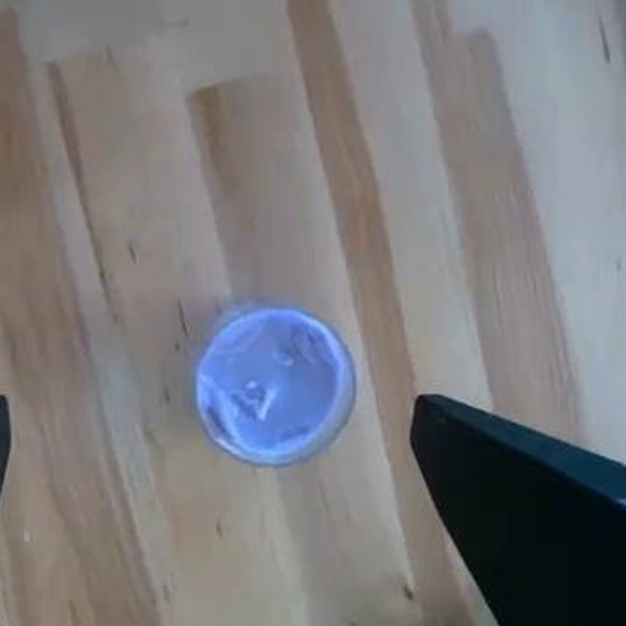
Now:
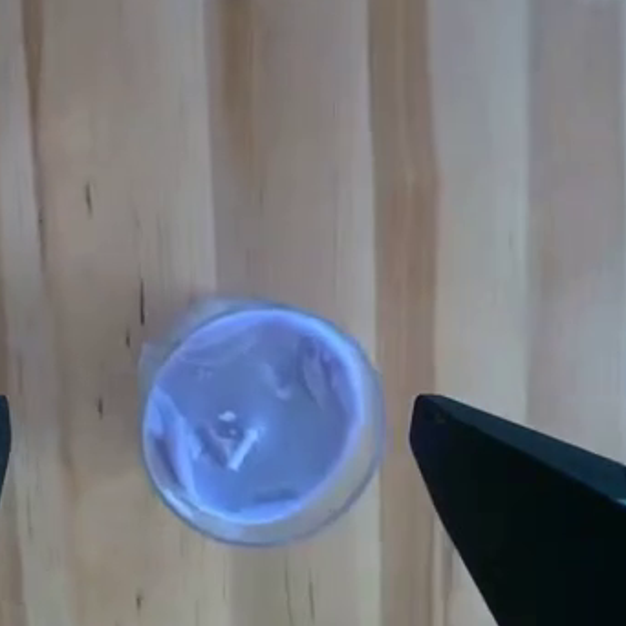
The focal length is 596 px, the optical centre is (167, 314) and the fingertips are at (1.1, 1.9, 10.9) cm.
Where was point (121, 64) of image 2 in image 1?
[137, 152]
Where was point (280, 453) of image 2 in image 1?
[293, 402]
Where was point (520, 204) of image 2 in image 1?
[445, 191]
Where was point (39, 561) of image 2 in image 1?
[143, 512]
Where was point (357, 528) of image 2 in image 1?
[367, 449]
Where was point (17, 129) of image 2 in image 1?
[73, 210]
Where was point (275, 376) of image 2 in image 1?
[280, 353]
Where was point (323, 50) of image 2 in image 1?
[276, 113]
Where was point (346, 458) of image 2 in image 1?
[338, 397]
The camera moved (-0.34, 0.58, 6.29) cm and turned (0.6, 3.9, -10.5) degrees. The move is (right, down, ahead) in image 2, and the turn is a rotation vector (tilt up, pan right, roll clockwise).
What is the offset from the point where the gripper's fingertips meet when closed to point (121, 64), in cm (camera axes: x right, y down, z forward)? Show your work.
Same point in image 1: (137, 152)
Lens distortion: small
Corrected for the turn = (137, 152) rotated by (-0.6, -3.9, 10.5) degrees = (126, 152)
Disparity in y = 152 - 64 = 88 px
Pixels from centre = 152 - 314 = -162 px
Depth = (focal length * move down - pixels from centre * move ahead) / disparity = (596 * 0.58 - (-162) * 6.29) / 88 = (345.68 - (-1018.98)) / 88 = 1364.66 / 88 = 15.5 cm
Right of the camera = (x - centre x) * depth / focal length = (121 - 167) * 15.5 / 596 = -1.2 cm
Down from the camera = (y - centre y) * depth / focal length = (64 - 314) * 15.5 / 596 = -6.5 cm
Offset = (right, down, depth) - fingertips = (-1.2, -6.5, 15.5) - (1.1, 1.9, 10.9) = (-2.3, -8.4, 4.6) cm
Would closing now pinch that exact spot? no
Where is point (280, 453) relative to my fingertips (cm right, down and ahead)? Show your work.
Same point in image 1: (293, 402)
Lens distortion: small
Corrected for the turn = (293, 402) rotated by (-0.6, -3.9, 10.5) degrees = (233, 425)
Disparity in x = 233 - 280 = -47 px
Pixels from centre = 233 - 167 = 66 px
Depth = (focal length * move right - pixels from centre * move ahead) / disparity = (596 * (-0.34) - 66 * 6.29) / (-47) = (-202.64 - 415.14) / (-47) = -617.78 / (-47) = 13.1 cm
Right of the camera = (x - centre x) * depth / focal length = (280 - 167) * 13.1 / 596 = 2.5 cm
Down from the camera = (y - centre y) * depth / focal length = (453 - 314) * 13.1 / 596 = 3.1 cm
Offset = (right, down, depth) - fingertips = (2.5, 3.1, 13.1) - (1.1, 1.9, 10.9) = (1.4, 1.2, 2.2) cm
Would closing now pinch that exact spot? no
